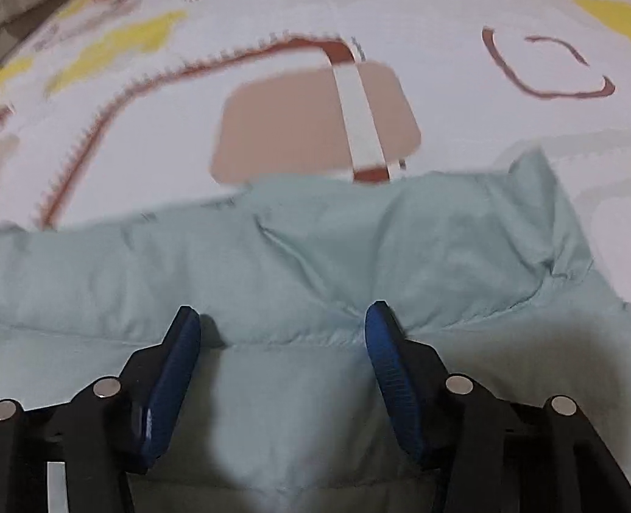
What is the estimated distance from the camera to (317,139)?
0.726 ft

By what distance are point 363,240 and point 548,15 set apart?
396mm

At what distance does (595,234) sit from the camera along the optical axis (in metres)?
0.16

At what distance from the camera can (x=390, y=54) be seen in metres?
0.27

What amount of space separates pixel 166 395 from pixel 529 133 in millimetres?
237

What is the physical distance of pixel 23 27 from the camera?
1158 millimetres

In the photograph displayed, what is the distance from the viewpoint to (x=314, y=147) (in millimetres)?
218

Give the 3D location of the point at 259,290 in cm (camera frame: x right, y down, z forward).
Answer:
(-2.1, 1.3, 14.1)

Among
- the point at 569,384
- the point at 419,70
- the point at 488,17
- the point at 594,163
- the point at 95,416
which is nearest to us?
the point at 95,416

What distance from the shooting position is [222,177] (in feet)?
0.70

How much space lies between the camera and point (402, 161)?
0.662 feet

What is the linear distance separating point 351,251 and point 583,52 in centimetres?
33.0

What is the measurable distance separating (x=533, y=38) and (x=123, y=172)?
1.242 feet

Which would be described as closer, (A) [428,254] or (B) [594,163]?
(A) [428,254]

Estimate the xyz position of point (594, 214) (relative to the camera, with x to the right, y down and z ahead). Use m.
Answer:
(0.154, -0.019, 0.162)

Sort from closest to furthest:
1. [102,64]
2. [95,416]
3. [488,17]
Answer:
1. [95,416]
2. [488,17]
3. [102,64]

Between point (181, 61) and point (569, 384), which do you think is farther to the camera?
point (181, 61)

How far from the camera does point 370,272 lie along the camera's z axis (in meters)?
0.14

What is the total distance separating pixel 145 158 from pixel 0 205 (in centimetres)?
16.0

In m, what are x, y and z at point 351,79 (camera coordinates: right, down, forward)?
(0.029, -0.130, 0.255)

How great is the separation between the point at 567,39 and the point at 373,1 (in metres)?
0.22

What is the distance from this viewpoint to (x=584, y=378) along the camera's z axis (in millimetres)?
111

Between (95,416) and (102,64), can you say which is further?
(102,64)
